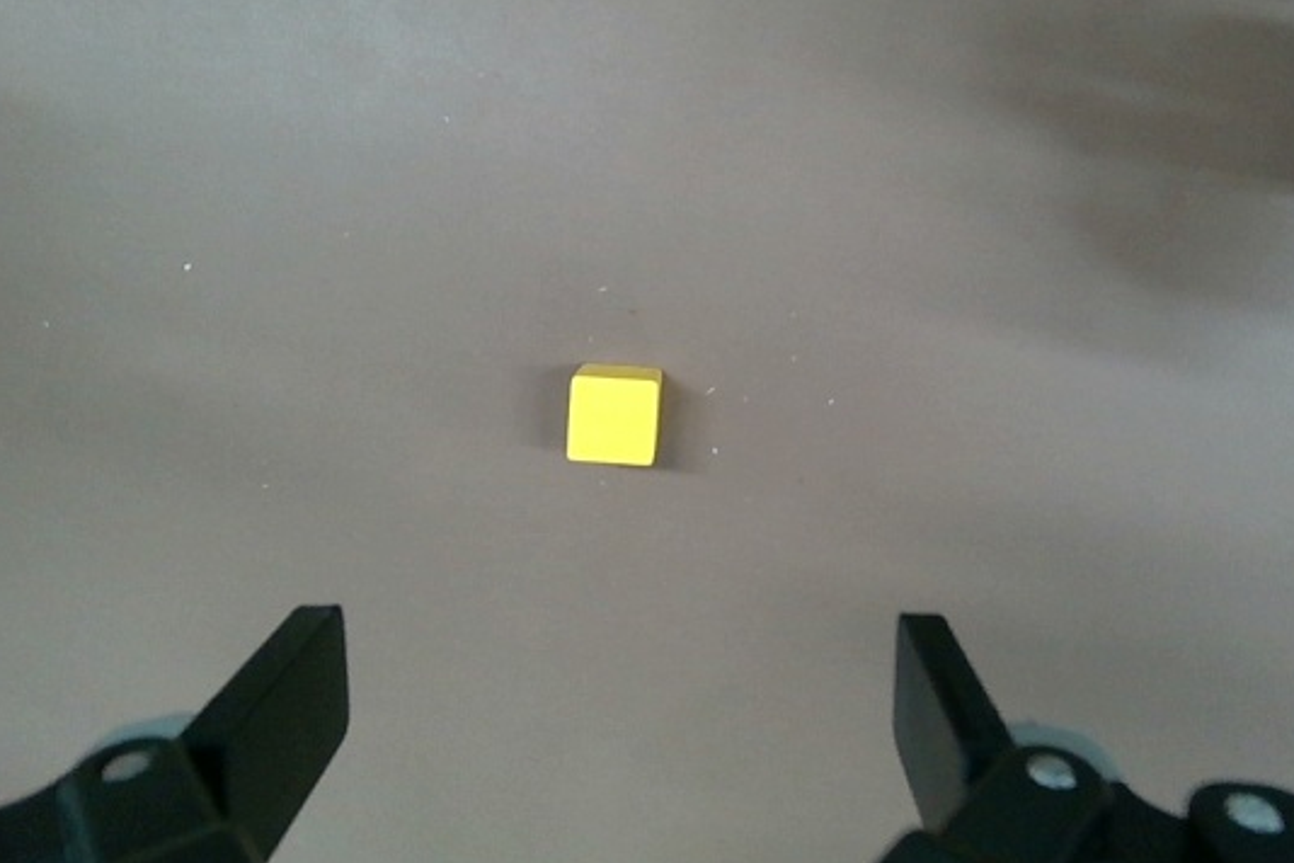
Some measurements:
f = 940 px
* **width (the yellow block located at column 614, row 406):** 4.9cm.
